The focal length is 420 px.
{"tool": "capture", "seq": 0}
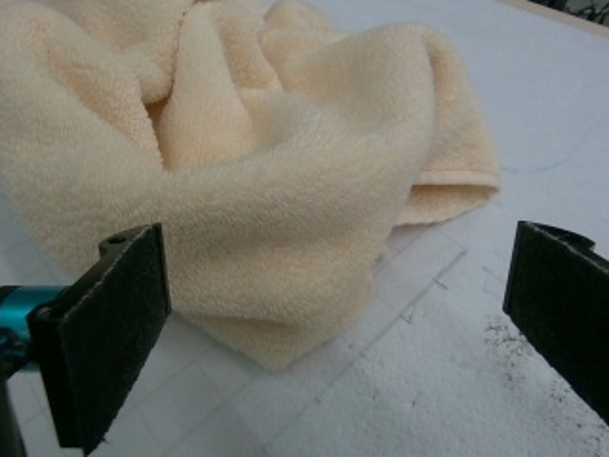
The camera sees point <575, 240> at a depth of 8.3 cm.
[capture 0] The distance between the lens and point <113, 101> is 15.1 cm.
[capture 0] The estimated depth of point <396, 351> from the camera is 15.5 cm.
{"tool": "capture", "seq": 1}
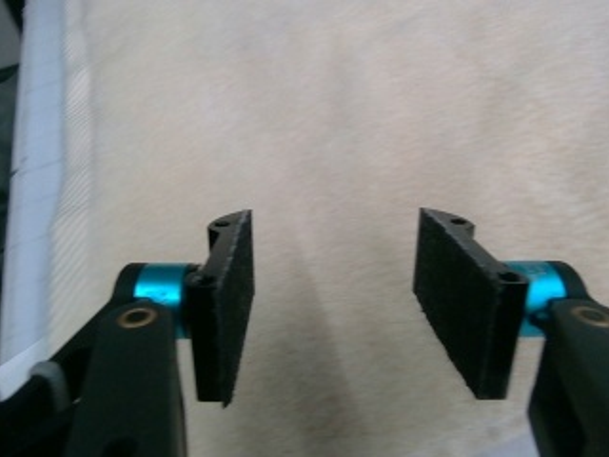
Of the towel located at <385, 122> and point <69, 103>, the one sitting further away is point <69, 103>.
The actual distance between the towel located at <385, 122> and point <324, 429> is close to 11.7 cm.
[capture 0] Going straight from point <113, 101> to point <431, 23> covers 27.7 cm.
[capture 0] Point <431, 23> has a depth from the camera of 33.3 cm.
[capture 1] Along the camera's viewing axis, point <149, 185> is 16.8 cm out.
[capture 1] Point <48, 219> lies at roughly 16.5 cm from the camera.
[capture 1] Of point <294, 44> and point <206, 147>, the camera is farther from point <294, 44>.
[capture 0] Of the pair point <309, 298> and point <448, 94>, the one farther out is point <448, 94>.
